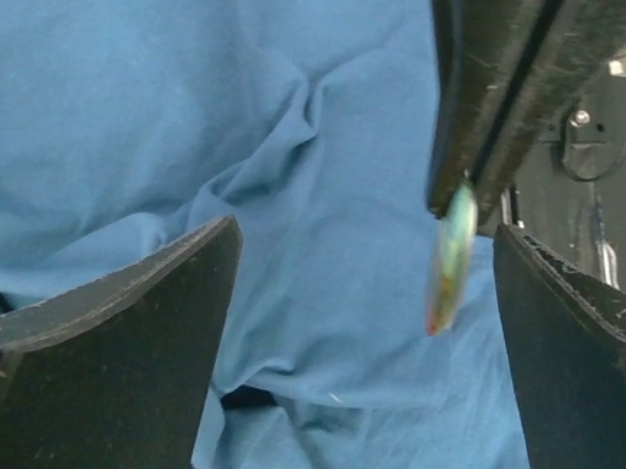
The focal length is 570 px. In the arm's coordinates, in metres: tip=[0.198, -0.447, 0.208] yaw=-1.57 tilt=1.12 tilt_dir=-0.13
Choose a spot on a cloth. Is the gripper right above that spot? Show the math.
Cloth: pixel (144, 78)
Going straight down, the gripper lands at: (297, 264)
Error right in the picture ≈ -0.090 m
Error up in the picture ≈ 0.102 m
Picture right, in the arm's axes = (cos(yaw), sin(yaw)) = (cos(-1.57), sin(-1.57)) = (0.001, -1.000)
Picture up, in the arm's axes = (-sin(yaw), cos(yaw)) = (1.000, 0.001)
Move = error right × picture right + error up × picture up = -0.090 × (0.001, -1.000) + 0.102 × (1.000, 0.001) = (0.102, 0.090) m
Target = tip + move = (0.198, -0.447) + (0.102, 0.090) = (0.300, -0.357) m
Distance to move = √(0.102² + 0.090²) = 0.136 m
Lined up (within 0.02 m)? 0.136 ≥ 0.02, so no
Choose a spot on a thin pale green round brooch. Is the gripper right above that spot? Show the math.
Thin pale green round brooch: pixel (461, 222)
Going straight down, the gripper lands at: (297, 264)
Error right in the picture ≈ 0.017 m
Error up in the picture ≈ 0.001 m
Picture right, in the arm's axes = (cos(yaw), sin(yaw)) = (cos(-1.57), sin(-1.57)) = (0.001, -1.000)
Picture up, in the arm's axes = (-sin(yaw), cos(yaw)) = (1.000, 0.001)
Move = error right × picture right + error up × picture up = 0.017 × (0.001, -1.000) + 0.001 × (1.000, 0.001) = (0.001, -0.017) m
Target = tip + move = (0.198, -0.447) + (0.001, -0.017) = (0.199, -0.464) m
Distance to move = √(0.001² + (-0.017)²) = 0.017 m
Lined up (within 0.02 m)? 0.017 < 0.02, so yes
